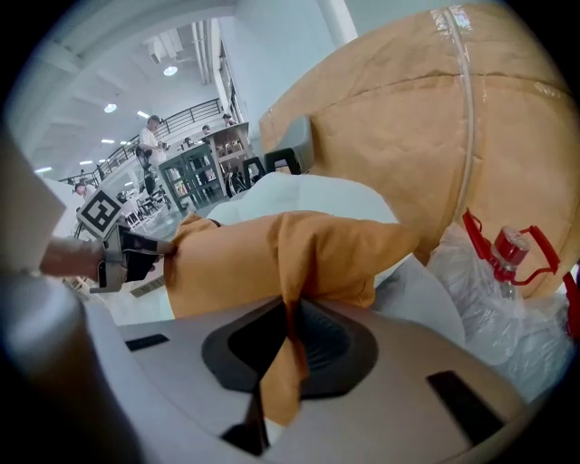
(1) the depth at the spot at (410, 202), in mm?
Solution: Roughly 373 millimeters.
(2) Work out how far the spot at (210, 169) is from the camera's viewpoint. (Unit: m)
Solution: The camera is 1.753 meters from the spot at (210, 169).
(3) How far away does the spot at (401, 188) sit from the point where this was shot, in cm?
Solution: About 38.9 centimeters.
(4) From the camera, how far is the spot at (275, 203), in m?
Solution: About 0.330 meters from the camera.
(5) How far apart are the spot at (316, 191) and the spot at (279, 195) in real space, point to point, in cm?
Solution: That's roughly 9.7 centimeters.
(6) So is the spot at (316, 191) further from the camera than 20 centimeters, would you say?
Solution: yes
